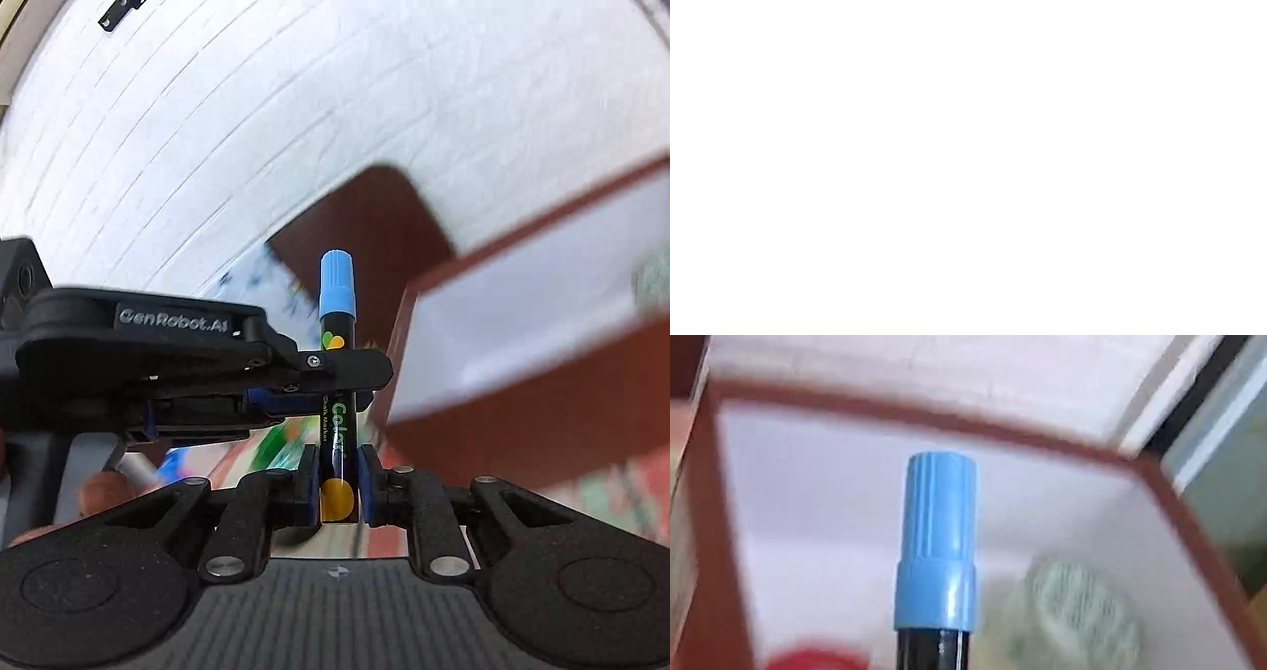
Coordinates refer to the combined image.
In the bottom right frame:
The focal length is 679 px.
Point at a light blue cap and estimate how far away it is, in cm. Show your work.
Pixel: (931, 560)
Edge pixels: (935, 451), (935, 630)
Span in the image = 630 − 451 = 179 px
Real span ≈ 3.5 cm
Depth = focal length × real span / span in the image = 679 × 3.5 / 179 = 13.3 cm
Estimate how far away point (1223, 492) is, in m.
0.942
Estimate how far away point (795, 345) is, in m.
0.480
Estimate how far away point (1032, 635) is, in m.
0.364
